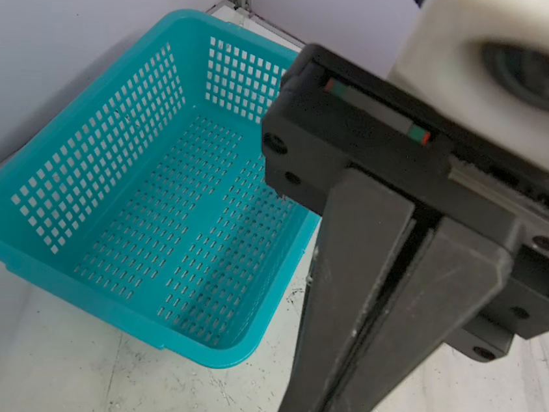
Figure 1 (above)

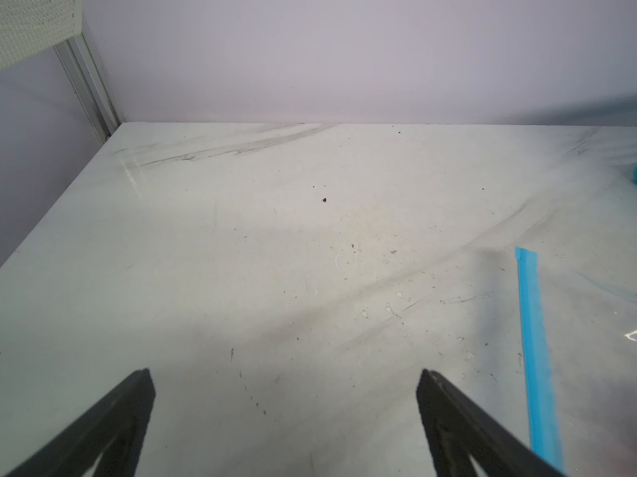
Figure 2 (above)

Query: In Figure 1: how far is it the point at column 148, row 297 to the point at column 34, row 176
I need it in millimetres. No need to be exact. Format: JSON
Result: {"result_mm": 147}
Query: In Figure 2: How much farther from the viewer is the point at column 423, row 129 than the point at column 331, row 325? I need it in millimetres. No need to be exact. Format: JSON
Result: {"result_mm": 201}
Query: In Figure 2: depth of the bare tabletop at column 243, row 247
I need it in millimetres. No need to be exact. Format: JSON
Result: {"result_mm": 231}
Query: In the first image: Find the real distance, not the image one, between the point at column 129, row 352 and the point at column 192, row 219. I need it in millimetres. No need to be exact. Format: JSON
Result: {"result_mm": 157}
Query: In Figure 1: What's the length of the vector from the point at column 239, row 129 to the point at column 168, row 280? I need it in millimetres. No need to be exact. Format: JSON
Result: {"result_mm": 223}
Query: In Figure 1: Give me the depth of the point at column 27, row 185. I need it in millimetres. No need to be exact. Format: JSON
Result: {"result_mm": 417}
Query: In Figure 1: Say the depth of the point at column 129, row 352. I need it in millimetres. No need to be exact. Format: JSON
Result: {"result_mm": 424}
